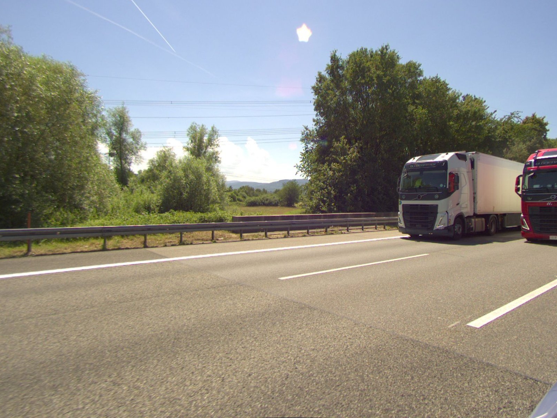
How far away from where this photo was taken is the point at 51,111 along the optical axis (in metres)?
14.6

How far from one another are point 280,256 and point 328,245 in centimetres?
336

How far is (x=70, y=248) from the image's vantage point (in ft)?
37.6

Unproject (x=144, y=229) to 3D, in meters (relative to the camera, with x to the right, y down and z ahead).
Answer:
(-4.66, 0.67, 12.34)

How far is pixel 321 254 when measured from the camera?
402 inches

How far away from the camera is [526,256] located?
9.38 m

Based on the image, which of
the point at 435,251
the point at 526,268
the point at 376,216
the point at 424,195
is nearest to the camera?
the point at 526,268

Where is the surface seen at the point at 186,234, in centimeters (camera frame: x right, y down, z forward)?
(-395, 108, 1505)

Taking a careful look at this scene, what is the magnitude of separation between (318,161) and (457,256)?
25.4 m

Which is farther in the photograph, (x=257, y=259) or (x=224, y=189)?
(x=224, y=189)

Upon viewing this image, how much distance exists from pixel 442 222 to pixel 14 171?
18154mm

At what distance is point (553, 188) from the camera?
13381 mm

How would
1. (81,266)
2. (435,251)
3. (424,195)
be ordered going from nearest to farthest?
(81,266)
(435,251)
(424,195)

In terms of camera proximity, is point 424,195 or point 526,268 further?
point 424,195

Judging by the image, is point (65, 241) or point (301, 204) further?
point (301, 204)

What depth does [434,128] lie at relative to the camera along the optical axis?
29996 mm

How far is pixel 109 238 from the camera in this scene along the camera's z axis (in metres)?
13.4

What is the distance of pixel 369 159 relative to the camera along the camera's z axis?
99.1ft

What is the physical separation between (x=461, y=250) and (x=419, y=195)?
15.5 ft

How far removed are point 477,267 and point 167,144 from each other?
171 ft

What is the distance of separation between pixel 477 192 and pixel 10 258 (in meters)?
18.0

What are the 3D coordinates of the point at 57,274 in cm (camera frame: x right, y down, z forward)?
(-466, 133, 754)

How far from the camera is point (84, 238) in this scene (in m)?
13.0
